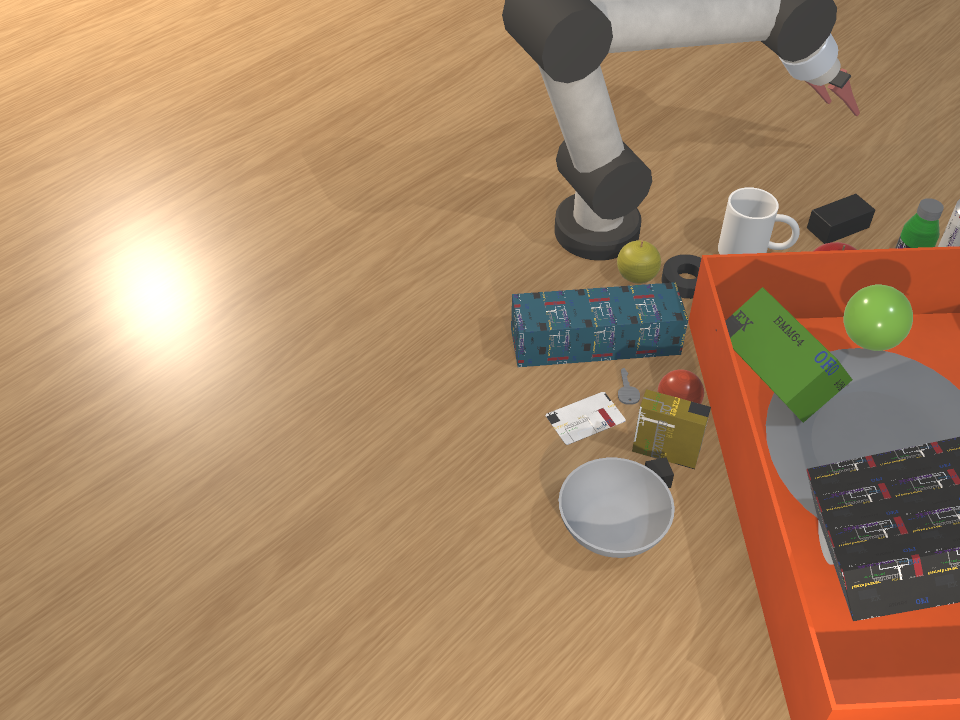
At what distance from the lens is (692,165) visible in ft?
5.466

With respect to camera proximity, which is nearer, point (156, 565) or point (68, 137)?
point (156, 565)

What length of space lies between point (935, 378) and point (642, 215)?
19.15 inches

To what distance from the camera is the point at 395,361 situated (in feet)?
4.547

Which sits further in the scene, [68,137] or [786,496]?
[68,137]

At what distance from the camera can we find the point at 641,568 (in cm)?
117.8

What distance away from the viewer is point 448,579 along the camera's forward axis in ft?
3.832

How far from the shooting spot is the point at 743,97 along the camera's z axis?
179.1cm

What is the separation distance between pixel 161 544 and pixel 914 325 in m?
1.000

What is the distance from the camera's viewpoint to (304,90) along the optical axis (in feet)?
5.918

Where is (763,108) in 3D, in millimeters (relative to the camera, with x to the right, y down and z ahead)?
(471, -418, 1770)

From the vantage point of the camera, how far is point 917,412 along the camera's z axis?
1283 millimetres

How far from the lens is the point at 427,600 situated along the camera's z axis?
3.775 feet

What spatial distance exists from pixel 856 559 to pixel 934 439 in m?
0.371

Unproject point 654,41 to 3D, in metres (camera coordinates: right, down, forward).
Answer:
(0.214, -0.391, 1.309)

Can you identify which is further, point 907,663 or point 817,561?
point 817,561

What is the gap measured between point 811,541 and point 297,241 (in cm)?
81.7

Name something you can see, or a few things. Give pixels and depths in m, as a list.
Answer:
- box [598, 324]: 1.338 m
- mug [751, 229]: 1.459 m
